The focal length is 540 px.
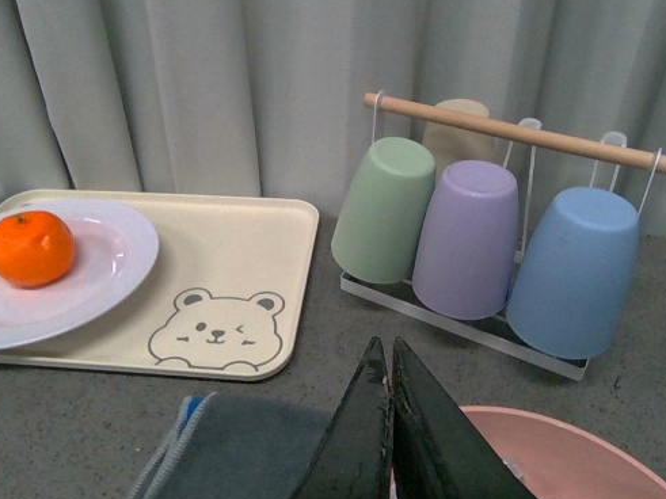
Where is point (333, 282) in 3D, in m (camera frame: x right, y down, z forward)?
(0.000, 0.033, 0.543)

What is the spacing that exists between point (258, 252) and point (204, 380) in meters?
0.172

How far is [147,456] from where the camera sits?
379mm

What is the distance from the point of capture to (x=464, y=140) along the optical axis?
467 mm

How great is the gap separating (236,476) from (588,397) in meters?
0.273

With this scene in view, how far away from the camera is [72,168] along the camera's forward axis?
2.079ft

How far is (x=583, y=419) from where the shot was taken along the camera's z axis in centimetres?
40.9

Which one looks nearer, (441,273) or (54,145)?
(441,273)

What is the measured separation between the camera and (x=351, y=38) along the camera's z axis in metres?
0.508

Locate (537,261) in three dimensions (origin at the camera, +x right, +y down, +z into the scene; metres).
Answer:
(0.140, 0.008, 0.371)

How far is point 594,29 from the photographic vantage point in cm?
52.3

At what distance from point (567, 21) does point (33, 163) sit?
2.037 feet

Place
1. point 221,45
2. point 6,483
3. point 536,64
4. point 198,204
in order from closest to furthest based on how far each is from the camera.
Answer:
point 6,483 < point 221,45 < point 536,64 < point 198,204

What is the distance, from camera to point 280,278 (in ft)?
1.772

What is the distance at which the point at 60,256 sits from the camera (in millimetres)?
513

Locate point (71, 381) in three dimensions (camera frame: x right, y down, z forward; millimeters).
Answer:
(-212, 107, 436)

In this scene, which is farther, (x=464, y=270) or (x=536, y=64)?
(x=536, y=64)

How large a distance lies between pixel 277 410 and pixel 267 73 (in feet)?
1.153

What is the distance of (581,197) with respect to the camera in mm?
360

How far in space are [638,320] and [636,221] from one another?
20.2 centimetres

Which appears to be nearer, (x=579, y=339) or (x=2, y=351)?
(x=579, y=339)

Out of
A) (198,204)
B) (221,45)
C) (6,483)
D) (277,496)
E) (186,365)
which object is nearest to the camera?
(277,496)

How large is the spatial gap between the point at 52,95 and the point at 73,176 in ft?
0.372
